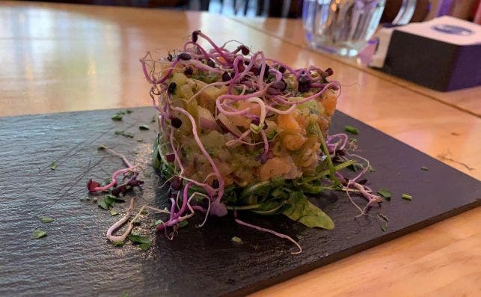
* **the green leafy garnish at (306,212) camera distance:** 34 cm
